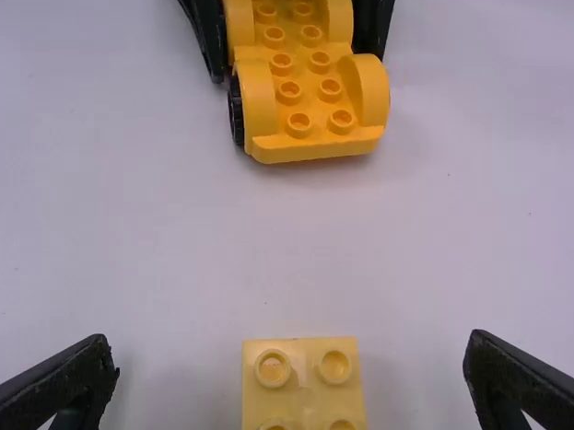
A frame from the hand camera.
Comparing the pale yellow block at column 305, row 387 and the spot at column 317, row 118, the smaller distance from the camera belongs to the pale yellow block at column 305, row 387.
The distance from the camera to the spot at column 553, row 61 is 20.5 cm.
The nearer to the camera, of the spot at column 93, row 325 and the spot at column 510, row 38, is the spot at column 93, row 325.
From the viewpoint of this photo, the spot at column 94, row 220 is 13.0 cm away.
